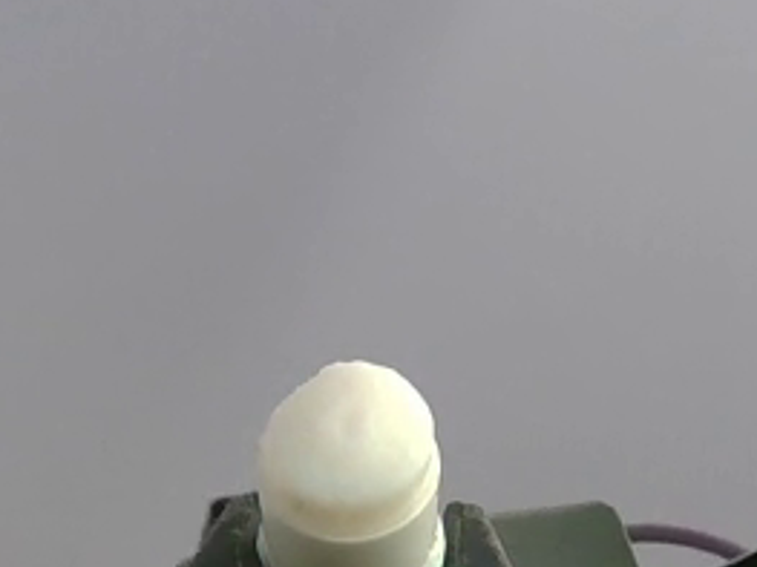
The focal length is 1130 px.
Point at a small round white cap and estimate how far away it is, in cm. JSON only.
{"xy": [346, 461], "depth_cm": 10.7}
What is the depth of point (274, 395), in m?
0.724
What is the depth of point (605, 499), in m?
0.742
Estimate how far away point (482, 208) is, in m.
0.709
